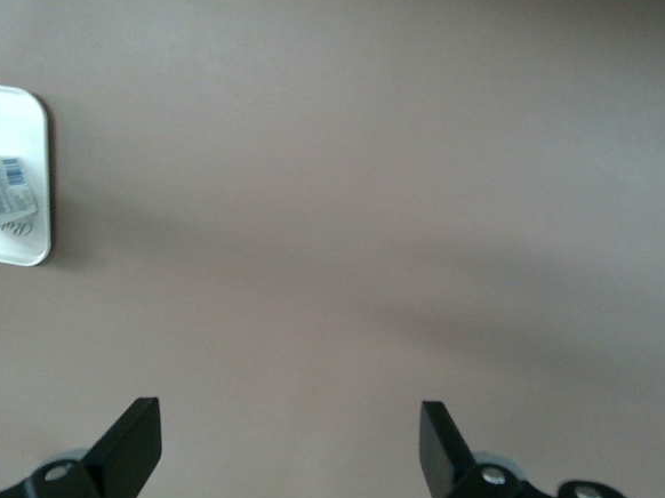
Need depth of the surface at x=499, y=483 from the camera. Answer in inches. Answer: 4.0 inches
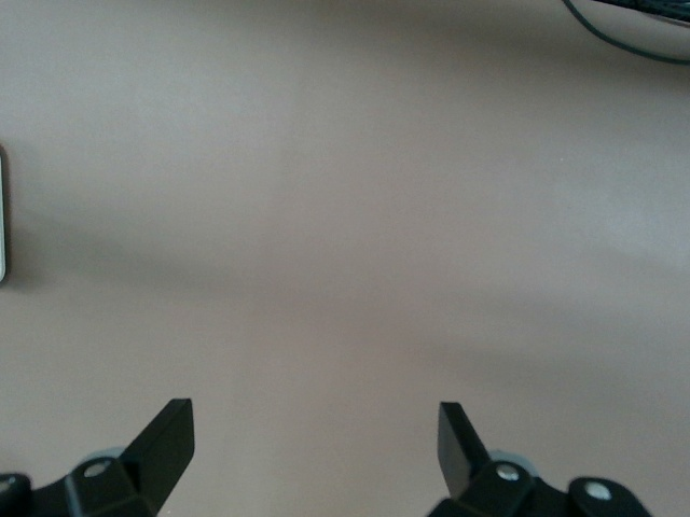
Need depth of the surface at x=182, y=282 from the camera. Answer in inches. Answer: 23.2 inches
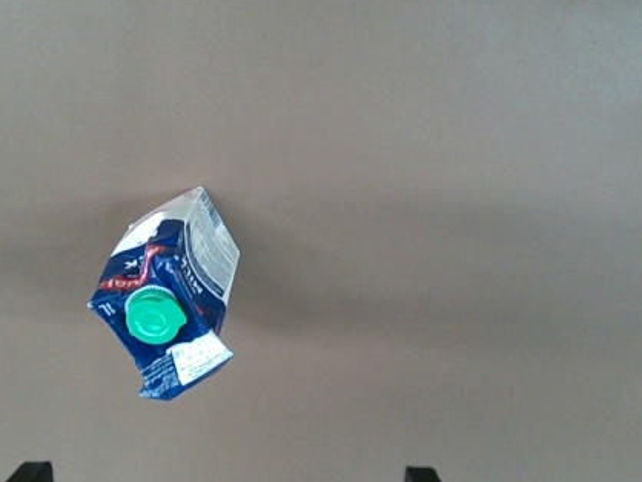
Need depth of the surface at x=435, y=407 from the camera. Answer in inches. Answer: 23.5 inches
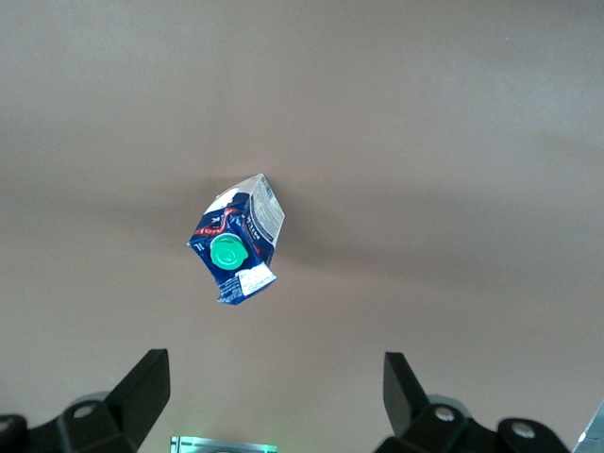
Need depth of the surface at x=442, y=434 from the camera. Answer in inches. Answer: 3.8 inches
